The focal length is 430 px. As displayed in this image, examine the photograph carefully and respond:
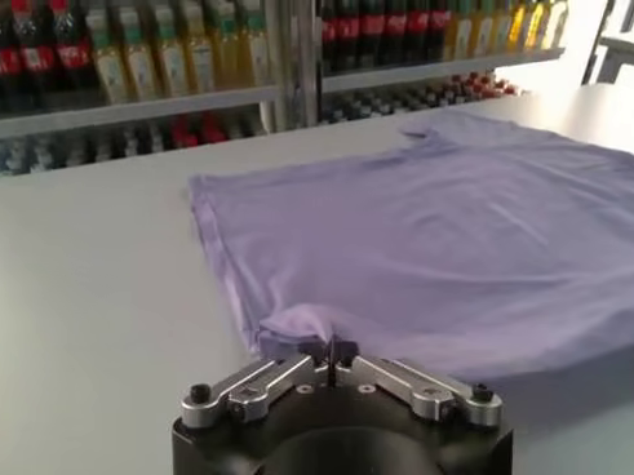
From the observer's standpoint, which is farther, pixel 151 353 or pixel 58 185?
pixel 58 185

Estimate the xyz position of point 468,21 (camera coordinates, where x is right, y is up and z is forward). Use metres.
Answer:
(0.436, 0.624, 1.237)

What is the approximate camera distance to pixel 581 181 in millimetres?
510

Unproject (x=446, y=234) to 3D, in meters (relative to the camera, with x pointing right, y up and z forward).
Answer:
(0.130, 0.003, 0.431)

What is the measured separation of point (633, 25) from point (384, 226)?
2600 mm

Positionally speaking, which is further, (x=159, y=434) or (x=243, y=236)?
(x=243, y=236)

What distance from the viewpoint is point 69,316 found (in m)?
0.34

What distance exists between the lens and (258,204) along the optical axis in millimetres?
483

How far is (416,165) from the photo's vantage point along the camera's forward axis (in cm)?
56.0

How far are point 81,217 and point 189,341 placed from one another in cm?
24.7

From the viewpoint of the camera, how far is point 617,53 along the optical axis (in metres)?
1.23

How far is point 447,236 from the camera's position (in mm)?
427

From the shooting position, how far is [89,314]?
34.6 centimetres

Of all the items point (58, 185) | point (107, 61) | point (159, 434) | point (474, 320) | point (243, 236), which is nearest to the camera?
point (159, 434)

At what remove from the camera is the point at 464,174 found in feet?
1.76

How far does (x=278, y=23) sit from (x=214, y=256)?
0.83 meters

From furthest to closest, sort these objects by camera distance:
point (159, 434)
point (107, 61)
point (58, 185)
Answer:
point (107, 61), point (58, 185), point (159, 434)

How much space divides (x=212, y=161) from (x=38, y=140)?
829mm

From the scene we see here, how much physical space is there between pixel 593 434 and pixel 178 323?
0.956 ft

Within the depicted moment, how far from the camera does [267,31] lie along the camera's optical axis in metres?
1.06

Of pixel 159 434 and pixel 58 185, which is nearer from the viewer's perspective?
pixel 159 434

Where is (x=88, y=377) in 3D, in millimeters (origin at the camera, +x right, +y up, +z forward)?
(-163, -100, 294)

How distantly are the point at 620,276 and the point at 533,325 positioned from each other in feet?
0.39
